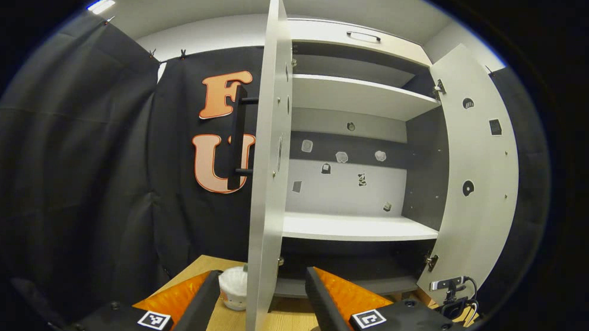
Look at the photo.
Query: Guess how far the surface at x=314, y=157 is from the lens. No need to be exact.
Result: 0.74 meters
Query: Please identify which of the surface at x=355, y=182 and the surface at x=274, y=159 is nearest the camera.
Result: The surface at x=274, y=159
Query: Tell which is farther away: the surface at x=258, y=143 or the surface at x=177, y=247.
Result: The surface at x=177, y=247
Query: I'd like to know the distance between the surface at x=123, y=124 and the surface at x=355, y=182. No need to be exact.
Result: 1.12 meters
